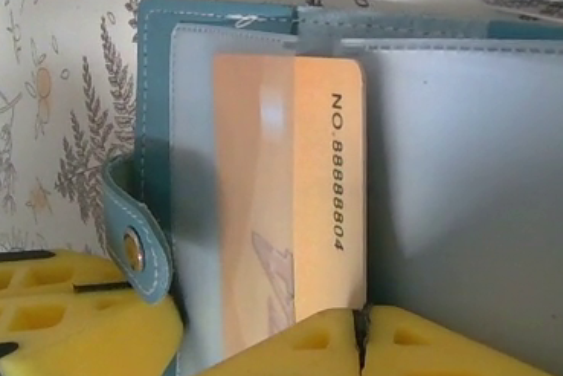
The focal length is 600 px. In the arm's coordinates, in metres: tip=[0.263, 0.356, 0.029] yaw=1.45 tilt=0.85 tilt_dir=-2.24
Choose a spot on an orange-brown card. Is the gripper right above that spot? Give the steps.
Orange-brown card: at (289, 112)
Going straight down, the gripper lands at: (367, 335)
Error right in the picture ≈ -0.014 m
Error up in the picture ≈ 0.036 m
Picture right, in the arm's axes = (cos(yaw), sin(yaw)) = (cos(1.45), sin(1.45)) = (0.121, 0.993)
Picture up, in the arm's axes = (-sin(yaw), cos(yaw)) = (-0.993, 0.121)
Move = error right · picture right + error up · picture up = -0.014 · (0.121, 0.993) + 0.036 · (-0.993, 0.121) = (-0.037, -0.010) m
Target = tip + move = (0.263, 0.356) + (-0.037, -0.010) = (0.226, 0.346) m
Length of the move = √((-0.037)² + (-0.010)²) = 0.038 m
Lined up (within 0.02 m)? 0.038 ≥ 0.02, so no
